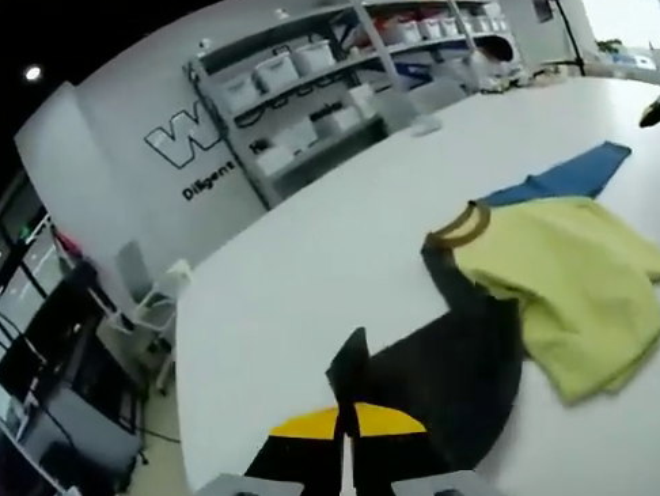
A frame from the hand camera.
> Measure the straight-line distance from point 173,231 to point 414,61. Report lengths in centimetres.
336.7 cm.
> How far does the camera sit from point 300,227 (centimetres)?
74.4 cm.
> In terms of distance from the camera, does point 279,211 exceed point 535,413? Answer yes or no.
Yes.
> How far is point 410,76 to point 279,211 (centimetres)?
313.2 cm.
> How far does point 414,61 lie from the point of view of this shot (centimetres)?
300.8 cm.
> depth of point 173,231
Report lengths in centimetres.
229.9 cm.
